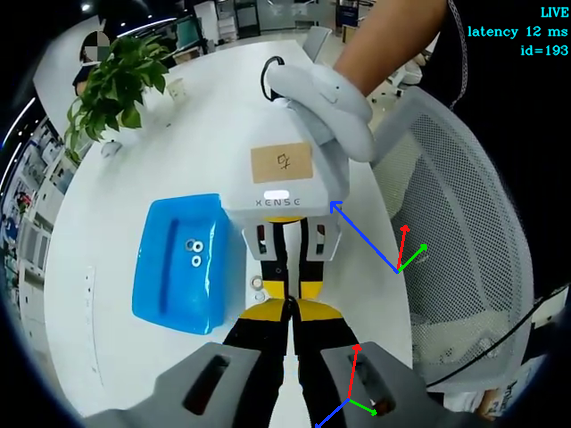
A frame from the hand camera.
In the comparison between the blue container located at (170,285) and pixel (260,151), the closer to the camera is pixel (260,151).
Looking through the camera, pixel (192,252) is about 24.0 cm away.
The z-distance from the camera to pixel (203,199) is 22.3 cm.
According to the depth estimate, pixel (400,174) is 29.2 cm from the camera.
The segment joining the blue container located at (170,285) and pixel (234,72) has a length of 77.9 cm.
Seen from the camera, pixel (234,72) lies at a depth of 58.7 cm.
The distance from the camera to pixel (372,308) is 19.7 cm.
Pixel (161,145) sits 37.7 cm from the camera.
